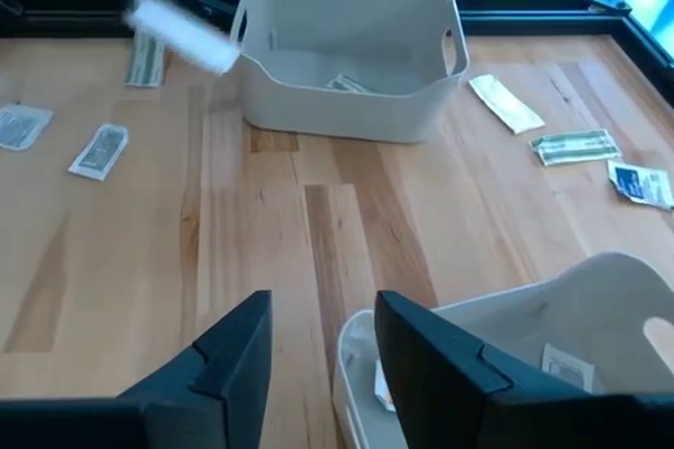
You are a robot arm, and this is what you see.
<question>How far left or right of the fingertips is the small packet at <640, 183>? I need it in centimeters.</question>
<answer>31.1 cm right</answer>
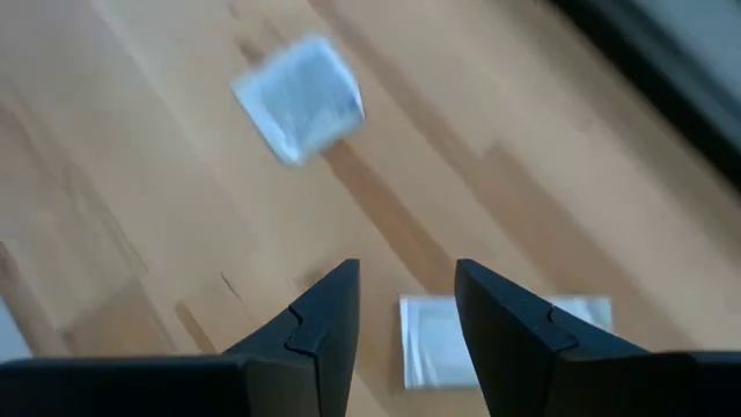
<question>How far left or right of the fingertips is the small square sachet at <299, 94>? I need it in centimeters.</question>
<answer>4.9 cm left</answer>
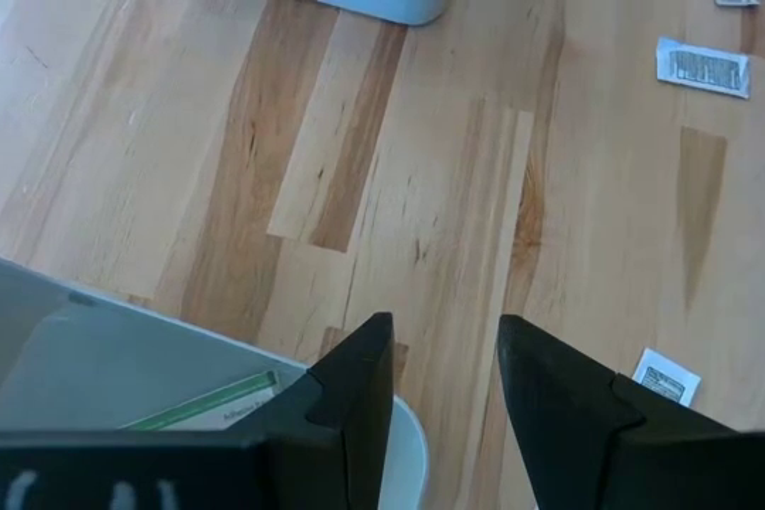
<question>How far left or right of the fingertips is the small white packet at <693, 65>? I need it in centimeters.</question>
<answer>17.6 cm right</answer>
